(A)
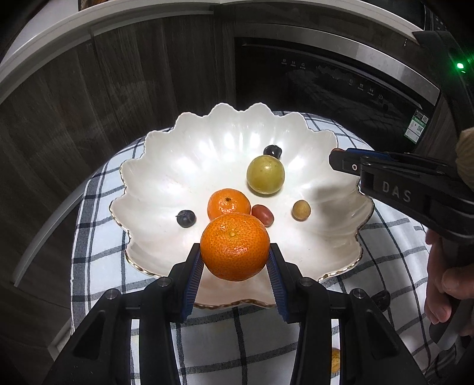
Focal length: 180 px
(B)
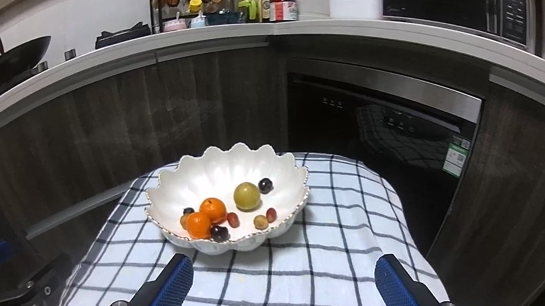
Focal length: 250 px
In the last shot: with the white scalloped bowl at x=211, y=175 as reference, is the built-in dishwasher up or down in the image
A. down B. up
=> B
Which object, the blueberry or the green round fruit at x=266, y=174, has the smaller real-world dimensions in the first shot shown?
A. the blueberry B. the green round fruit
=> A
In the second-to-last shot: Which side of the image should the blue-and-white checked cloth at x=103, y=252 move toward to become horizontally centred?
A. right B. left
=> A
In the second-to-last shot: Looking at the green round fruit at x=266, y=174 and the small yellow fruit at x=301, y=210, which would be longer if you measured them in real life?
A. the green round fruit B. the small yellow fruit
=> A
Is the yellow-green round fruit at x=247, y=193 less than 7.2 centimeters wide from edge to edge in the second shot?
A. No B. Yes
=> B
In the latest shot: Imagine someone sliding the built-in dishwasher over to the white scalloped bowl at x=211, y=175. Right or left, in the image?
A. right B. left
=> B
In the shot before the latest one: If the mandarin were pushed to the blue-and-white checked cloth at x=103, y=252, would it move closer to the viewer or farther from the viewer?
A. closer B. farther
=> B
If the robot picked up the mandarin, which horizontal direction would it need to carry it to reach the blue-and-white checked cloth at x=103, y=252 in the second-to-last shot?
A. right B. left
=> B
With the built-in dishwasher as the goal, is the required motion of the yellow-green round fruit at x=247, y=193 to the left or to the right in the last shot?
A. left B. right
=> B
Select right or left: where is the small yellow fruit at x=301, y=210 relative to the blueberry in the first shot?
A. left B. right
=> B
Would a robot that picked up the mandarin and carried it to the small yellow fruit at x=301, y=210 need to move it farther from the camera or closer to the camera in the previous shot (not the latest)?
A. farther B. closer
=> A
